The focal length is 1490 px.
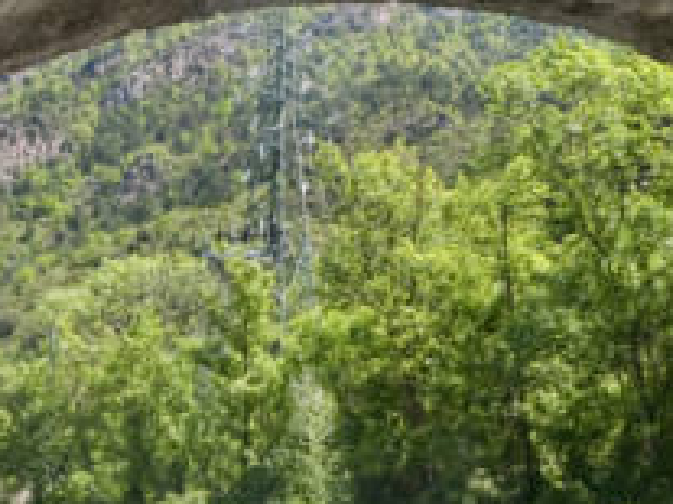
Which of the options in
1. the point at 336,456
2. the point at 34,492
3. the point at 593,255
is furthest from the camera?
the point at 34,492

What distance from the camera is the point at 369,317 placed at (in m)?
24.1

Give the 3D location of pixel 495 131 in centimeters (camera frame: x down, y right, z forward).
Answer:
(-176, 234, 2207)

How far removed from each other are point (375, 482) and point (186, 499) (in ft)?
23.5

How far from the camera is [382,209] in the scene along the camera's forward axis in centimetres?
2519

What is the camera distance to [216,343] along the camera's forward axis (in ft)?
108

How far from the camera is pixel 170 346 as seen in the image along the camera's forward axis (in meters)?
40.0

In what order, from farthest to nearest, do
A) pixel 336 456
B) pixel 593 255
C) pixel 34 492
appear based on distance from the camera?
pixel 34 492, pixel 336 456, pixel 593 255

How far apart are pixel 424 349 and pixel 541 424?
4333 millimetres

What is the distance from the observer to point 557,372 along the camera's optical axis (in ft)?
64.9

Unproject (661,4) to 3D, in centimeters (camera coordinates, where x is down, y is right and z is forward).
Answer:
(-140, 184, 857)

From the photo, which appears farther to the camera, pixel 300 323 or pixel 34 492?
pixel 34 492

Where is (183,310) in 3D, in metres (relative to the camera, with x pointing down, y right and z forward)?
(1.87, -4.87, 47.36)

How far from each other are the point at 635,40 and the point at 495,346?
39.7 feet

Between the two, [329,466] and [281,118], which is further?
[281,118]

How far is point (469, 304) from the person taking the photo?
22.0 metres

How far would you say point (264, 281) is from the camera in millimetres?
30325

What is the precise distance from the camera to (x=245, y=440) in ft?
99.1

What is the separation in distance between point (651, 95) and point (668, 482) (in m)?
4.85

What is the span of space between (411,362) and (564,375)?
4403 millimetres

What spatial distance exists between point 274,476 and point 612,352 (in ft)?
31.8

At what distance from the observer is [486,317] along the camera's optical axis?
22.0m

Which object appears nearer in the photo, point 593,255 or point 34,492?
point 593,255
